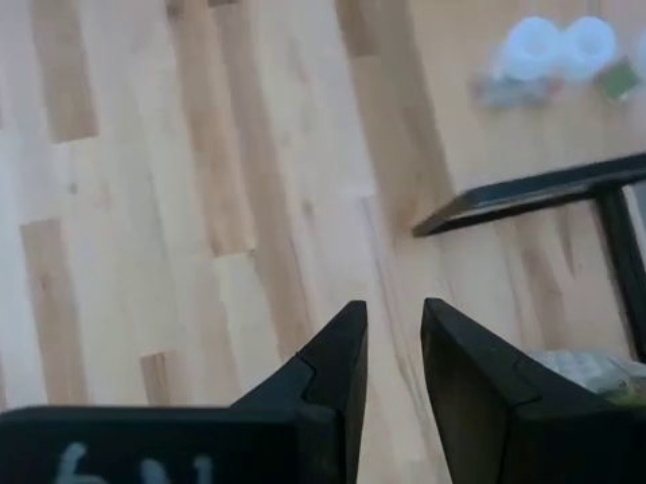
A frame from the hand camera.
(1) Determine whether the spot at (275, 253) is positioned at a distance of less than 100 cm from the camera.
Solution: yes
